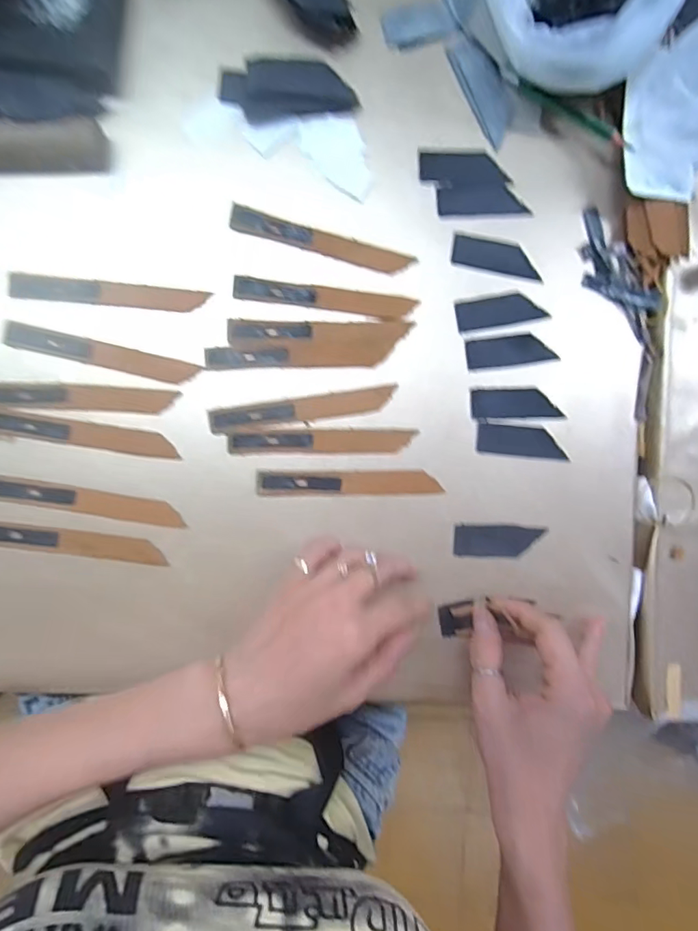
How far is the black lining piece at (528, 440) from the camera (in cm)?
35.4
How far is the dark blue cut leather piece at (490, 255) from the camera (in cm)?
35.2
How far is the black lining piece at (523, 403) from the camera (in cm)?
35.4
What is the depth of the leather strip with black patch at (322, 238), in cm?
34.1
